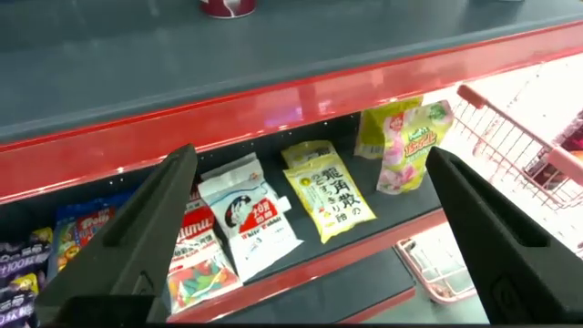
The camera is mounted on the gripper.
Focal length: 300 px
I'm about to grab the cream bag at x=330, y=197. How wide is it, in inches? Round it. Roughly 5 inches.
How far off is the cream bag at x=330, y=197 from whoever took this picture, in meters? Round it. That's 0.64 meters.
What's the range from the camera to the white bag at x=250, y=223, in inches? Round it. 23 inches.
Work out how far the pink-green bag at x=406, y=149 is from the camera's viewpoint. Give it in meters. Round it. Its depth is about 0.60 meters.
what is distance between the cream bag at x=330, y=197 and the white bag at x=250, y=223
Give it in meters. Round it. About 0.18 meters apart.
